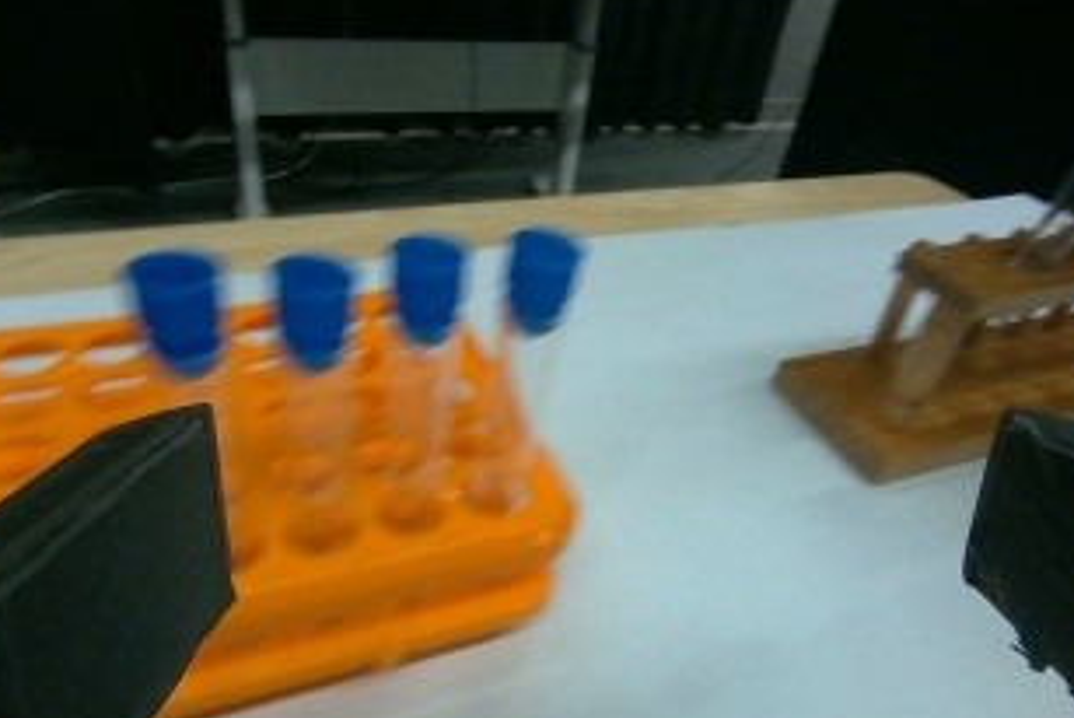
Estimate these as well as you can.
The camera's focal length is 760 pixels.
Input: After a 90-degree counterclockwise rotation of the image, is the blue-capped test tube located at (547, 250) positioned above or below the blue cap located at (173, 274)?
Output: Above
Input: Panning which way, left or right, would bring the blue cap located at (173, 274) through the centre of the view before it exits?
Output: Left
